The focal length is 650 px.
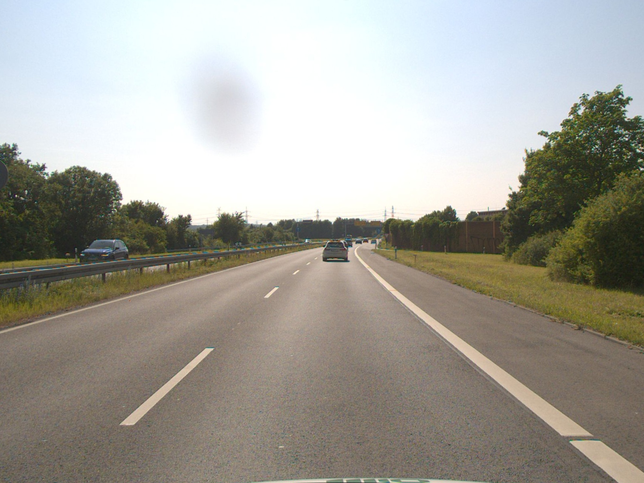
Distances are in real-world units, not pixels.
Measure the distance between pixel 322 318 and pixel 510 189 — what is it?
58.9 metres

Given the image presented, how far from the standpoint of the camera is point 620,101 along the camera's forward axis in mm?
32362

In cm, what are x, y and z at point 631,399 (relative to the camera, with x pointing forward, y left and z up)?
(645, -311, -152)

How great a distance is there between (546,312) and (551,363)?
18.2ft

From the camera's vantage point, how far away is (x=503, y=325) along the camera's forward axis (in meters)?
12.1

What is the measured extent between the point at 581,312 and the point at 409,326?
4.57m

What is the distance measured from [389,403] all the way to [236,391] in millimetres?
1658

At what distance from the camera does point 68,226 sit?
240 ft

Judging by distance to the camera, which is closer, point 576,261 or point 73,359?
point 73,359

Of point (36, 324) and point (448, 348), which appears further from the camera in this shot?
point (36, 324)

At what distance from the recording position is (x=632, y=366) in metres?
8.10

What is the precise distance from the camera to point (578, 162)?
1261 inches

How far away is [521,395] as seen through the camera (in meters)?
6.60

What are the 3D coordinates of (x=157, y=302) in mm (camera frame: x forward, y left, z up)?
(16632, 4157, -1483)

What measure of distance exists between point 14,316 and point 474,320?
9005mm

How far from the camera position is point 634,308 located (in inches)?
622

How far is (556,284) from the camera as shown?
23.6 m

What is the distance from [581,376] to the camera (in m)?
7.52

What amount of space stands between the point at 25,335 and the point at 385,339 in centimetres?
586

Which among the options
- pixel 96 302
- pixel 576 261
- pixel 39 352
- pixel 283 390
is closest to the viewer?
pixel 283 390

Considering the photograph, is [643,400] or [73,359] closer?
[643,400]

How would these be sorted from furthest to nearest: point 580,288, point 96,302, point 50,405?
point 580,288
point 96,302
point 50,405

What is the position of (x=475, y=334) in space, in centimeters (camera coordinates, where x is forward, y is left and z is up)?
(1094, -260, -151)
